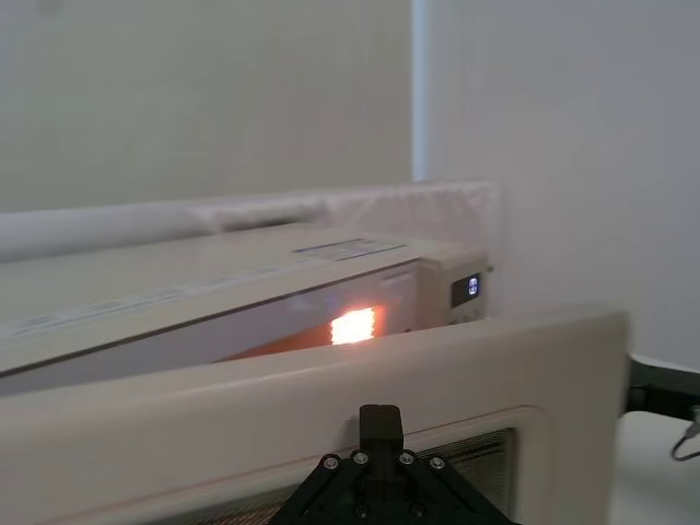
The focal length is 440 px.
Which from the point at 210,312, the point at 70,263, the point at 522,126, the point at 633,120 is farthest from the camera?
the point at 522,126

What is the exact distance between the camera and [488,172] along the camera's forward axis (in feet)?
3.328

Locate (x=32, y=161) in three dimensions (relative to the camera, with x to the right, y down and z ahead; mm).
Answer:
(-363, -115, 486)

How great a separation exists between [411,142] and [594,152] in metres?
0.385

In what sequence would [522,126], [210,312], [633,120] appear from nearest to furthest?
[210,312] < [633,120] < [522,126]

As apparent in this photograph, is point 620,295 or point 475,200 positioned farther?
point 475,200

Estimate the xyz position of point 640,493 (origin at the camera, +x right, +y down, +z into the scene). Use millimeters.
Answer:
(307, 248, 461)

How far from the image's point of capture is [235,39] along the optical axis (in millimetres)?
643

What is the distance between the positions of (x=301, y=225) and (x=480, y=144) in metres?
0.613

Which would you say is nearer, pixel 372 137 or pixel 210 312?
pixel 210 312

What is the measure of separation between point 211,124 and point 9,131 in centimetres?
24.8

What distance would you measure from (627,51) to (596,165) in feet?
0.677

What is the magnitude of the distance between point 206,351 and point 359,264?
6.01 inches

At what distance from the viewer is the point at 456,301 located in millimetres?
380

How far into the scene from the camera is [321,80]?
0.782m

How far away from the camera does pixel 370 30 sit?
0.854 metres

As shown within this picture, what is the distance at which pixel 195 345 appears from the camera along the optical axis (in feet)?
0.712

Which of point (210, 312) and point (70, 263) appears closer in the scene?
point (210, 312)

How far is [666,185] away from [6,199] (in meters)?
1.001

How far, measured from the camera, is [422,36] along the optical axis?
1.001 m

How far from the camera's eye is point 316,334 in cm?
28.7

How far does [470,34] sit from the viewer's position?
98.2cm

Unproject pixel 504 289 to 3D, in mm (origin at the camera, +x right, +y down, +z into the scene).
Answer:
(360, 63, 1034)
